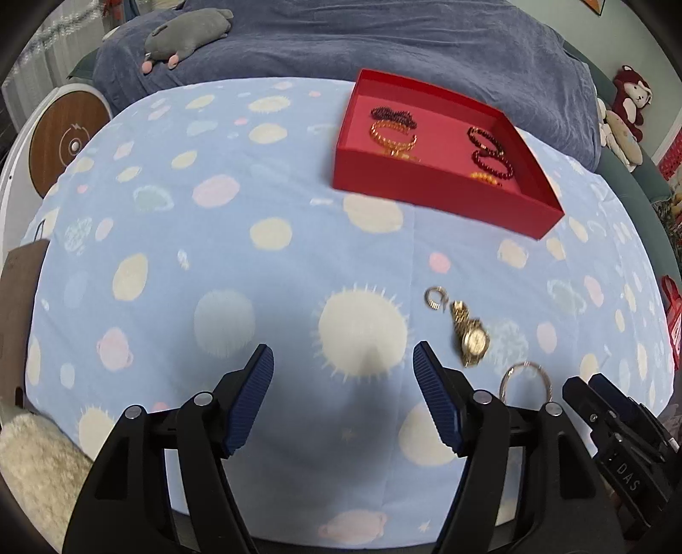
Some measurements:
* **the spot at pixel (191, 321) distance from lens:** 6 inches
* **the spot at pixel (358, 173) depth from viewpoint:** 8 inches
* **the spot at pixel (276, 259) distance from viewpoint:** 8 inches
